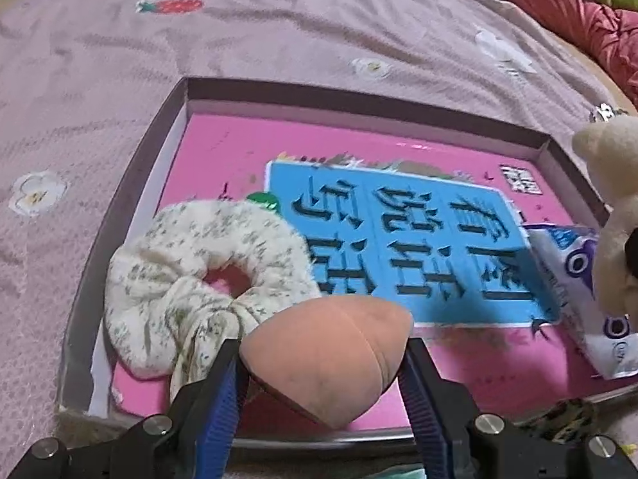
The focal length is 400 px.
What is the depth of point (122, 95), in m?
0.252
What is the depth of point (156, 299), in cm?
13.3
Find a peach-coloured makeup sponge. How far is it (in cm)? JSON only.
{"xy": [327, 355], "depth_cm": 10.0}
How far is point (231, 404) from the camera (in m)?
0.097
